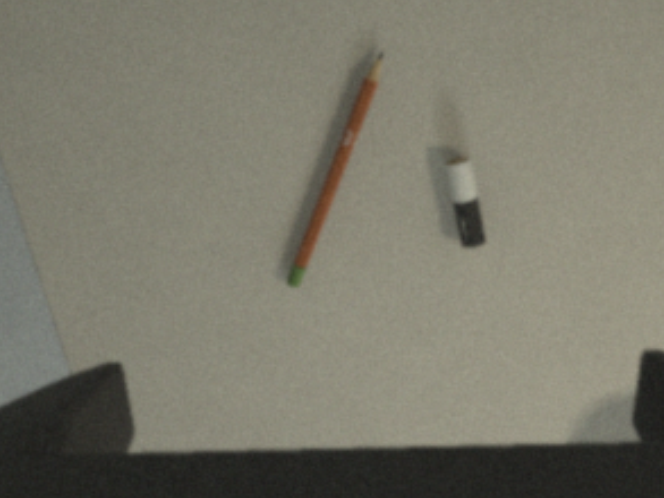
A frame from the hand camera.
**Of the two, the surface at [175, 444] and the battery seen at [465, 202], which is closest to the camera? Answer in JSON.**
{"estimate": "battery seen at [465, 202]"}

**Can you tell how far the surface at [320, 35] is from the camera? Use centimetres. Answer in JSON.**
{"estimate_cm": 42.2}

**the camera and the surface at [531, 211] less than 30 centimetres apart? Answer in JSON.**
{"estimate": false}

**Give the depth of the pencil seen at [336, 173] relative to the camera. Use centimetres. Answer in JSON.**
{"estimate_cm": 43.8}

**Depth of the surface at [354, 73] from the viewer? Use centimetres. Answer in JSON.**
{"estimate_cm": 42.8}

